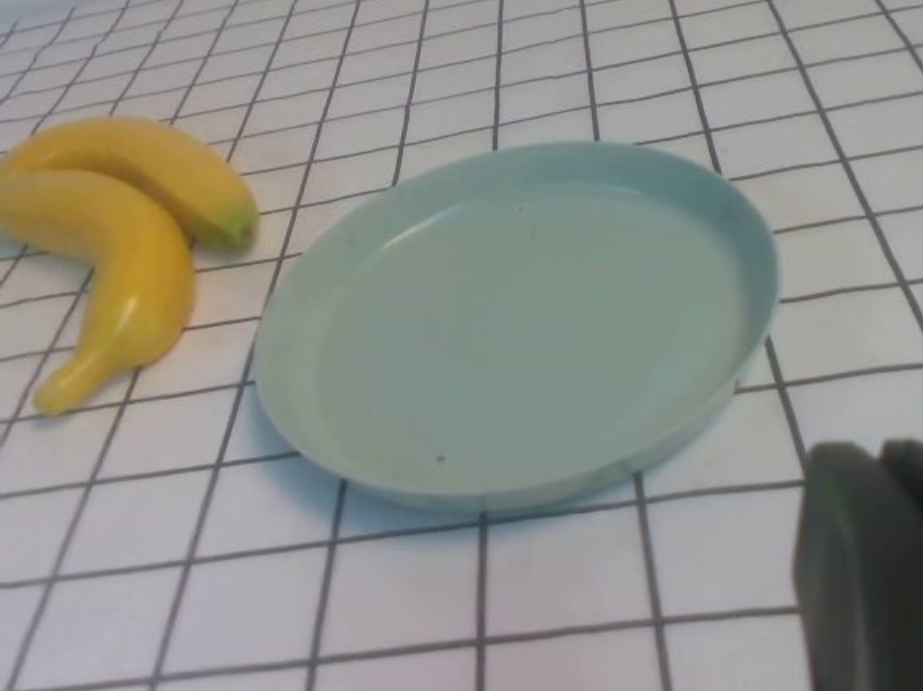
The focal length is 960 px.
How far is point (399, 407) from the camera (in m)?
0.325
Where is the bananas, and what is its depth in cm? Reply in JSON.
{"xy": [120, 237], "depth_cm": 38.9}
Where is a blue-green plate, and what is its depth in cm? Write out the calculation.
Pixel: (512, 319)
Opposite edges: (261, 400), (778, 257)
Span in the image = sqrt((778 - 261)^2 + (400 - 257)^2) = 536 px
Physical span: about 17.9 cm
Distance = focal length * physical span / span in the image = 960 * 17.9 / 536 = 32.1 cm
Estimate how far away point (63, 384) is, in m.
0.352
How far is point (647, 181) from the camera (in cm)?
38.1
